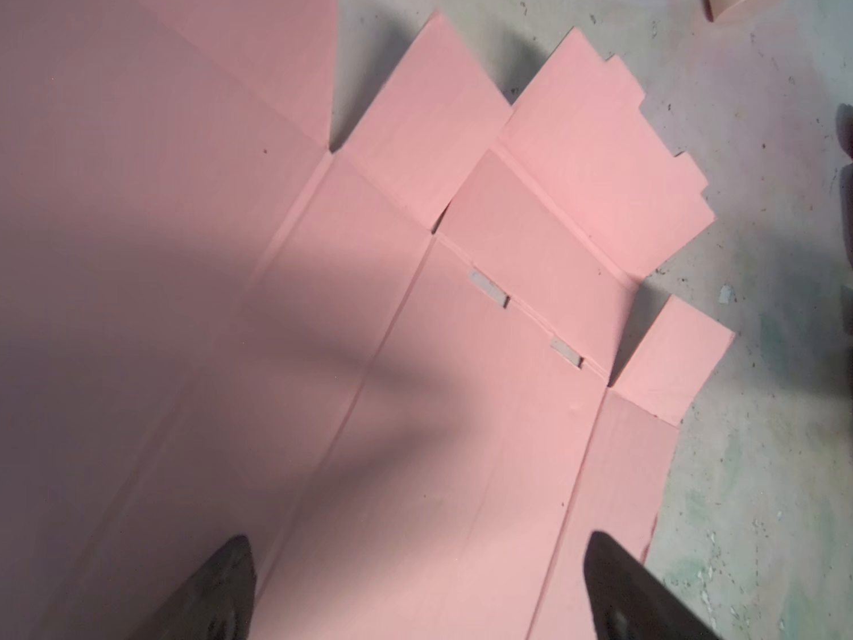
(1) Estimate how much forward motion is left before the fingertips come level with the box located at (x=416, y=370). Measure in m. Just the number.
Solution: 0.046
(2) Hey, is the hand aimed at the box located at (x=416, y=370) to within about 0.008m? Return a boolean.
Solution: False
